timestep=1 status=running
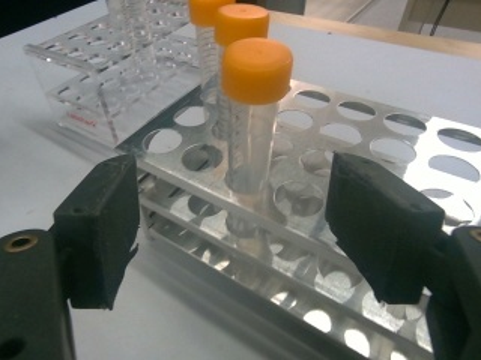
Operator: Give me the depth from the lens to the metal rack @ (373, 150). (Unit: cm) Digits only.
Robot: 15.1
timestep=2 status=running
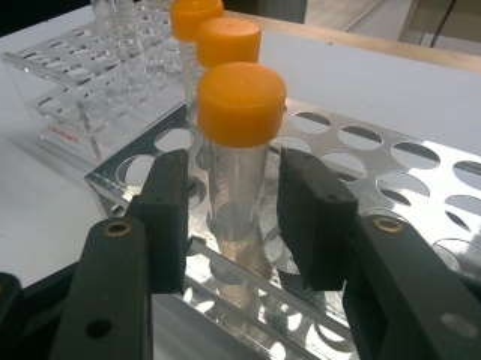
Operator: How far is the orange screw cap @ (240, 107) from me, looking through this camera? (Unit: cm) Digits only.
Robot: 7.0
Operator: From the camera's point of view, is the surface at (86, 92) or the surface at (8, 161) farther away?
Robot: surface at (8, 161)
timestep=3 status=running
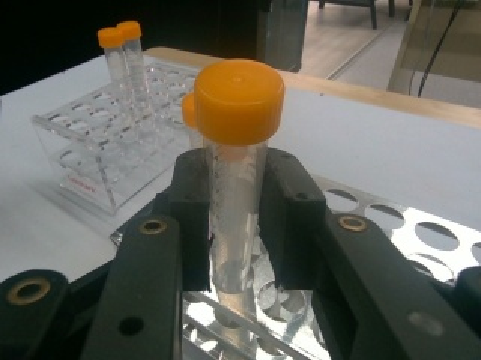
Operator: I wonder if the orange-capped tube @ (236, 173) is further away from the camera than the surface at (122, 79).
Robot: No.
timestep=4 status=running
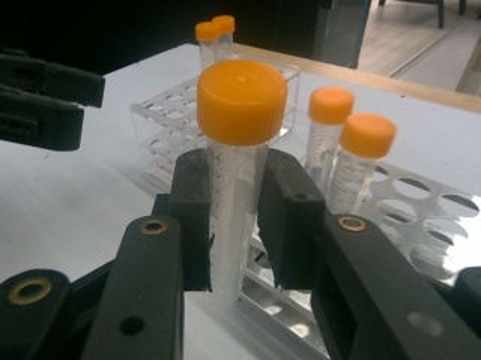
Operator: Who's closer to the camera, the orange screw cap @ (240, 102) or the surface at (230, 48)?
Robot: orange screw cap @ (240, 102)
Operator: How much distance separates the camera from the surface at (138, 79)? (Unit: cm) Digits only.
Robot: 50.0
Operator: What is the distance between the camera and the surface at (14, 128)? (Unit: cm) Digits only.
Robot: 14.3
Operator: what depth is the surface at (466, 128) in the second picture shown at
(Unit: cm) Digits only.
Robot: 28.7
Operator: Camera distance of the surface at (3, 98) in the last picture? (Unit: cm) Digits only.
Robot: 13.9
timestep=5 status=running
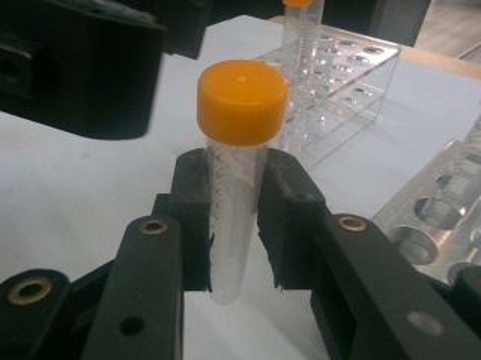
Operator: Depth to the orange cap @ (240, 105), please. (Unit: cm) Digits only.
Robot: 6.1
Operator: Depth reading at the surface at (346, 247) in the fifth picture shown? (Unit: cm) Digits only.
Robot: 6.6
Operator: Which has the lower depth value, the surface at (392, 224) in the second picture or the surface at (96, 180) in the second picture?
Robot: surface at (392, 224) in the second picture
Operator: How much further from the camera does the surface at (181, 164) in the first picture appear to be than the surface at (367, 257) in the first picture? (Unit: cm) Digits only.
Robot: 5.9
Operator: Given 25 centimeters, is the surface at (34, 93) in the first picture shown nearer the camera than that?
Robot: No.
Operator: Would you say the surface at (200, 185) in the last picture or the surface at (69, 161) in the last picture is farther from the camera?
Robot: surface at (69, 161) in the last picture
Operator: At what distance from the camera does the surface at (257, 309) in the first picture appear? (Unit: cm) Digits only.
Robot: 17.4
